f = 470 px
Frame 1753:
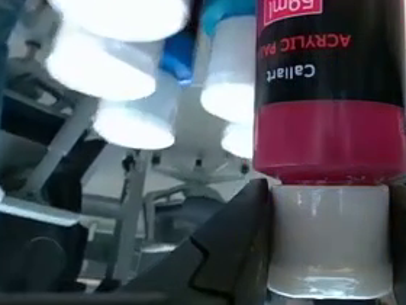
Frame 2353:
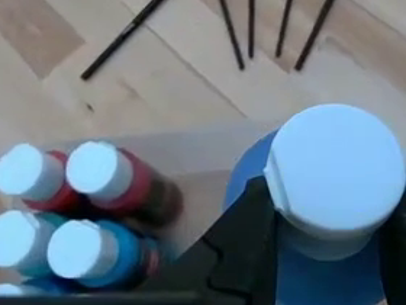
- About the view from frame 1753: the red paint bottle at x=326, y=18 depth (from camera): 9.0 centimetres.
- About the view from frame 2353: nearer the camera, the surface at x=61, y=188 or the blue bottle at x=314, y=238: The blue bottle at x=314, y=238.
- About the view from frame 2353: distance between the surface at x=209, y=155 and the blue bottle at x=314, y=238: 25.4 centimetres.
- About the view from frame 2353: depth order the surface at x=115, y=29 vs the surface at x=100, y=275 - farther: The surface at x=115, y=29.
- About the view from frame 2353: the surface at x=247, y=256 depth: 7.1 centimetres.
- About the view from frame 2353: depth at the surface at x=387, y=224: 8.7 centimetres.
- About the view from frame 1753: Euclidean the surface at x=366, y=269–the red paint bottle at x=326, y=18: 5.0 centimetres.
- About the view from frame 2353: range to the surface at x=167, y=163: 35.1 centimetres.
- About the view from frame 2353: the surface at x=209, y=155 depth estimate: 34.3 centimetres.
